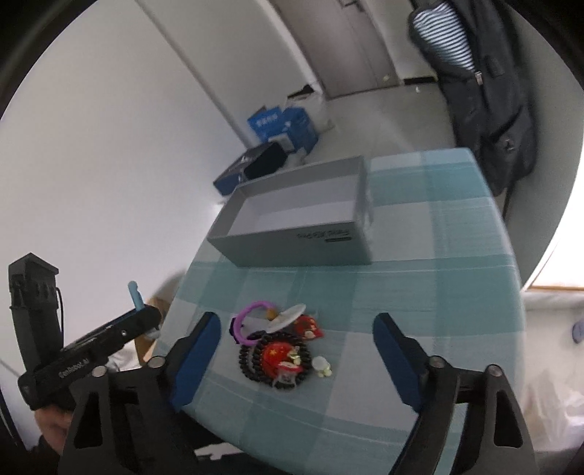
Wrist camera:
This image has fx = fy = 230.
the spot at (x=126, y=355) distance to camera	689 millimeters
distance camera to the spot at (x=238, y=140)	1216 millimeters
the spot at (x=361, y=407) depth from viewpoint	137 millimeters
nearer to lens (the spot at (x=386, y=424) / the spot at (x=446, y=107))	the spot at (x=386, y=424)
